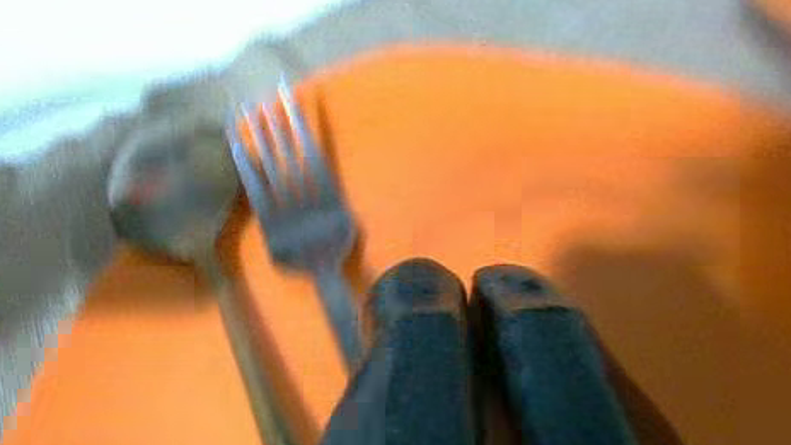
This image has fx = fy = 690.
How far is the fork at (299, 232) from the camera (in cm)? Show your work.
Real size ≈ 2.4 cm
Edge pixels: (267, 245), (351, 213)
Apparent size = √((351 - 267)² + (245 - 213)²) = 90 px
Distance = focal length × real size / apparent size = 690 × 2.4 / 90 = 18.4 cm
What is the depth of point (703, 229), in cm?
16.0
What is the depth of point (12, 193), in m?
0.234
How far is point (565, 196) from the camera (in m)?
0.174
